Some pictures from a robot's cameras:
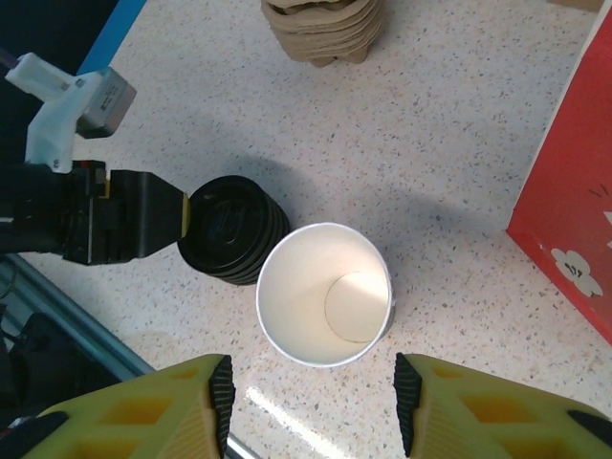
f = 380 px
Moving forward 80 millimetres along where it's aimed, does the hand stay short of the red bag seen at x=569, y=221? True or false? true
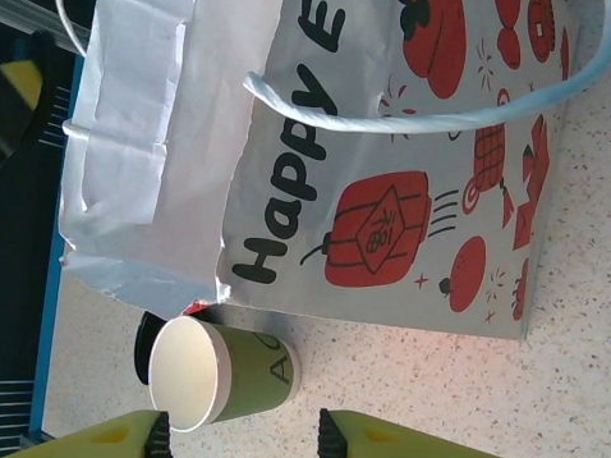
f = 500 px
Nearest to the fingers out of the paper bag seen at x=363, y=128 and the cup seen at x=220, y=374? the paper bag
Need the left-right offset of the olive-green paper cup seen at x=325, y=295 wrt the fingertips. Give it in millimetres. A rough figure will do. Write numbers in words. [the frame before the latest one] right: fourteen millimetres
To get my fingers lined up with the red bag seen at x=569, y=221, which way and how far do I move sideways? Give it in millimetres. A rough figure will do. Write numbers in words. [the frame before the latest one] right: one hundred thirty-nine millimetres
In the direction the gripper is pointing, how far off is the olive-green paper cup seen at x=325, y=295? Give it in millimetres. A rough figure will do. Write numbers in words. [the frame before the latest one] two hundred eight millimetres
